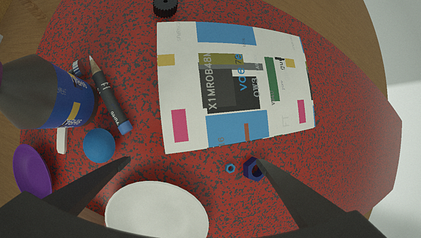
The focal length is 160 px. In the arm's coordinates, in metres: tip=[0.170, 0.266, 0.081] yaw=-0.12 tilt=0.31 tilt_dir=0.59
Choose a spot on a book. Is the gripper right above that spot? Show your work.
Book: pixel (229, 85)
Spot straight below the gripper: (182, 147)
Offset right in the picture ≈ 0.054 m
Offset up in the picture ≈ 0.079 m
Picture right, in the arm's axes = (cos(yaw), sin(yaw)) = (cos(-0.12), sin(-0.12)) = (0.993, -0.120)
Picture up, in the arm's axes = (-sin(yaw), cos(yaw)) = (0.120, 0.993)
Move = offset right × picture right + offset up × picture up = 0.054 × (0.993, -0.120) + 0.079 × (0.120, 0.993) = (0.063, 0.072) m
Target = tip + move = (0.170, 0.266) + (0.063, 0.072) = (0.233, 0.338) m
Distance to move = √(0.063² + 0.072²) = 0.096 m
Lined up (within 0.02 m)? 0.096 ≥ 0.02, so no
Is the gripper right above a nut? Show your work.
Nut: pixel (231, 169)
Spot straight below the gripper: (182, 147)
Offset right in the picture ≈ 0.071 m
Offset up in the picture ≈ -0.035 m
Picture right, in the arm's axes = (cos(yaw), sin(yaw)) = (cos(-0.12), sin(-0.12)) = (0.993, -0.120)
Picture up, in the arm's axes = (-sin(yaw), cos(yaw)) = (0.120, 0.993)
Move = offset right × picture right + offset up × picture up = 0.071 × (0.993, -0.120) + (-0.035) × (0.120, 0.993) = (0.066, -0.043) m
Target = tip + move = (0.170, 0.266) + (0.066, -0.043) = (0.236, 0.223) m
Distance to move = √(0.066² + (-0.043)²) = 0.079 m
Lined up (within 0.02 m)? 0.079 ≥ 0.02, so no
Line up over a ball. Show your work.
Ball: pixel (99, 145)
Spot straight below the gripper: (182, 147)
Offset right in the picture ≈ -0.098 m
Offset up in the picture ≈ 0.006 m
Picture right, in the arm's axes = (cos(yaw), sin(yaw)) = (cos(-0.12), sin(-0.12)) = (0.993, -0.120)
Picture up, in the arm's axes = (-sin(yaw), cos(yaw)) = (0.120, 0.993)
Move = offset right × picture right + offset up × picture up = -0.098 × (0.993, -0.120) + 0.006 × (0.120, 0.993) = (-0.097, 0.018) m
Target = tip + move = (0.170, 0.266) + (-0.097, 0.018) = (0.073, 0.284) m
Distance to move = √((-0.097)² + 0.018²) = 0.099 m
Lined up before the move (within 0.02 m)? 0.099 ≥ 0.02, so no
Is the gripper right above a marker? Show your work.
Marker: pixel (110, 99)
Spot straight below the gripper: (182, 147)
Offset right in the picture ≈ -0.094 m
Offset up in the picture ≈ 0.060 m
Picture right, in the arm's axes = (cos(yaw), sin(yaw)) = (cos(-0.12), sin(-0.12)) = (0.993, -0.120)
Picture up, in the arm's axes = (-sin(yaw), cos(yaw)) = (0.120, 0.993)
Move = offset right × picture right + offset up × picture up = -0.094 × (0.993, -0.120) + 0.060 × (0.120, 0.993) = (-0.086, 0.071) m
Target = tip + move = (0.170, 0.266) + (-0.086, 0.071) = (0.084, 0.337) m
Distance to move = √((-0.086)² + 0.071²) = 0.112 m
Lined up (within 0.02 m)? 0.112 ≥ 0.02, so no
